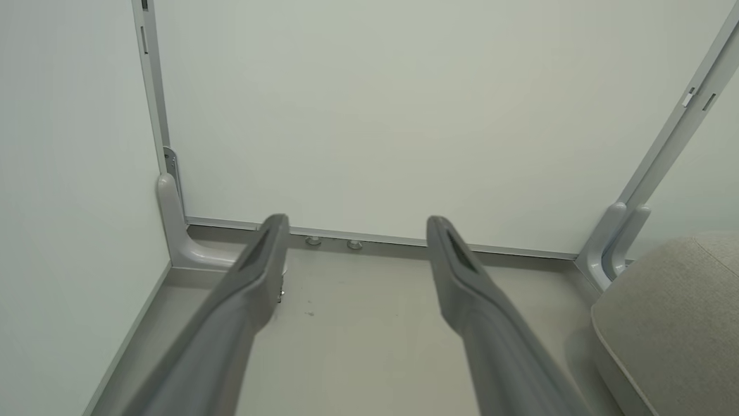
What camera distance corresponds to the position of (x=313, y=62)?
56.0 centimetres

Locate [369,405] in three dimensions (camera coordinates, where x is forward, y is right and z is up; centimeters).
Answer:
(54.2, 0.0, -31.5)

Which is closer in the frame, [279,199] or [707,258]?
[707,258]

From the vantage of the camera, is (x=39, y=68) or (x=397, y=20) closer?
(x=39, y=68)

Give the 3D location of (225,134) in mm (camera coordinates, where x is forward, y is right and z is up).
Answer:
(611, -263, 135)

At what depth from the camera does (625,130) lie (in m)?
0.690

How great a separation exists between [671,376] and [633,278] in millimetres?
148

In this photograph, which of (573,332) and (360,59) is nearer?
(360,59)

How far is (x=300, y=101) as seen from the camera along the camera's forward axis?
0.592 metres

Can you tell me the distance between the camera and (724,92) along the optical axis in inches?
26.10

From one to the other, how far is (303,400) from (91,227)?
38.7 cm

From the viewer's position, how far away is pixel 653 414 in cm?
49.8

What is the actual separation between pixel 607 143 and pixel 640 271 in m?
0.273

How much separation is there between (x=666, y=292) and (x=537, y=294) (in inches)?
13.35

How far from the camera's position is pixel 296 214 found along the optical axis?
2.377ft

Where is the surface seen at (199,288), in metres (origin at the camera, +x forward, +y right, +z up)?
(0.657, -0.338, -0.160)

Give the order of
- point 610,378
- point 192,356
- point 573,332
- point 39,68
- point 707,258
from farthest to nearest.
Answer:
point 573,332, point 610,378, point 707,258, point 39,68, point 192,356

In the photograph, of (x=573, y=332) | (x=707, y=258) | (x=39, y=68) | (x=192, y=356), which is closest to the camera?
(x=192, y=356)

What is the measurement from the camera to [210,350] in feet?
0.212

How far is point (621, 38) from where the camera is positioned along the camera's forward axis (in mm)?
591

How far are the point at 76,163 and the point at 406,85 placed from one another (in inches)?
19.08

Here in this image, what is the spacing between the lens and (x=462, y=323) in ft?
0.286

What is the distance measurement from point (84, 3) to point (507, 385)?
0.451 meters
